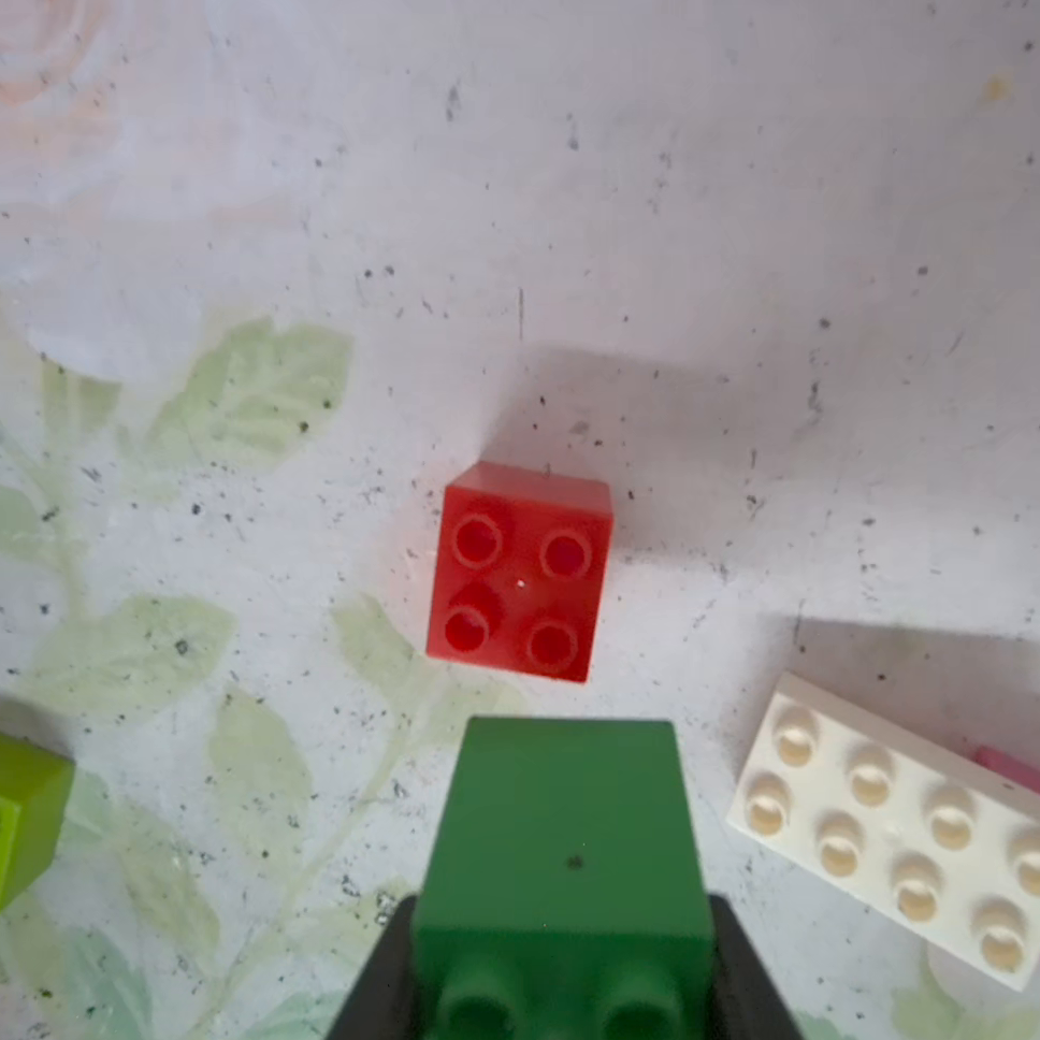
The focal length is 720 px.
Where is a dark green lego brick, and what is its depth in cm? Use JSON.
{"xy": [565, 913], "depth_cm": 8.1}
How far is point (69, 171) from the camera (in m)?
0.164
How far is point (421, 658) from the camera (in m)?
0.182
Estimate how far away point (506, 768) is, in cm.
10.4
